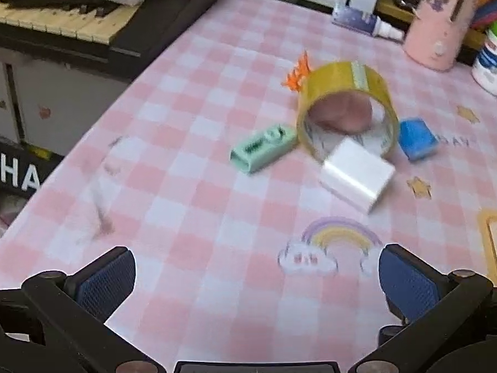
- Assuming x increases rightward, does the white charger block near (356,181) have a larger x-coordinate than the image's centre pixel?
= yes
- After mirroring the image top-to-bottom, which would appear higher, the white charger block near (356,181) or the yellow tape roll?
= the white charger block
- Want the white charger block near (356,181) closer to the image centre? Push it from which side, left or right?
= right
